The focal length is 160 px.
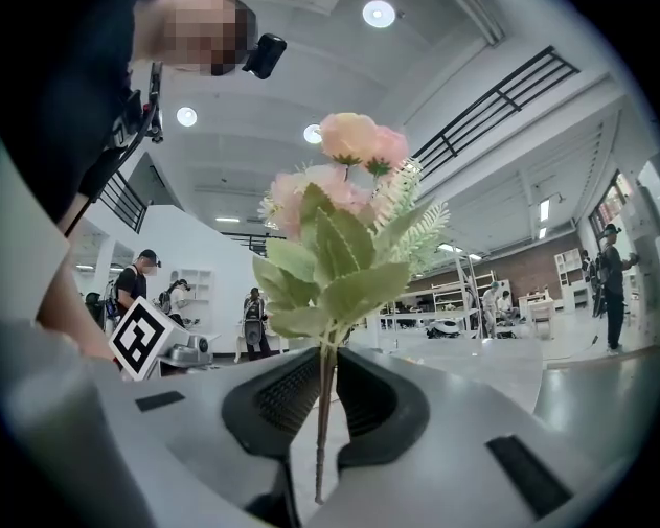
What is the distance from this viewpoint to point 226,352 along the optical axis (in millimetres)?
2586

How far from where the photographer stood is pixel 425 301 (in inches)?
250.00

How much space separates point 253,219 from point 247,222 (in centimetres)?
28.7

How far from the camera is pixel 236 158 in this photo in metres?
3.93

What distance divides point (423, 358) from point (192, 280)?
3.75 meters

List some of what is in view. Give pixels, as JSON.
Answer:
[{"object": "thin stem", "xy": [323, 414]}, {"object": "blooms", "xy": [321, 182]}]

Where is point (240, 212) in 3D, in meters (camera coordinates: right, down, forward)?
(-3.510, -2.018, 5.619)

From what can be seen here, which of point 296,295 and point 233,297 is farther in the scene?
point 233,297

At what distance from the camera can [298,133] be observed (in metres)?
3.53

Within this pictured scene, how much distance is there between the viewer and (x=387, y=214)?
0.347 ft

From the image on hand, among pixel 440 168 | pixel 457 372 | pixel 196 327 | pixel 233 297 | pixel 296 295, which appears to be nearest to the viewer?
pixel 296 295

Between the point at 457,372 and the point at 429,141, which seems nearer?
the point at 457,372

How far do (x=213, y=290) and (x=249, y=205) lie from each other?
3.83m

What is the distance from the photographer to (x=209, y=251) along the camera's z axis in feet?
9.78

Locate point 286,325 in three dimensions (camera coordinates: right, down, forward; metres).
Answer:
(-0.029, 0.040, 0.097)

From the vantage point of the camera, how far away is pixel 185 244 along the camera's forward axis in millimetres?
2746

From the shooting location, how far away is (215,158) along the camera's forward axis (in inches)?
148.77

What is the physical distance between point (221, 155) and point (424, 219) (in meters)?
5.92
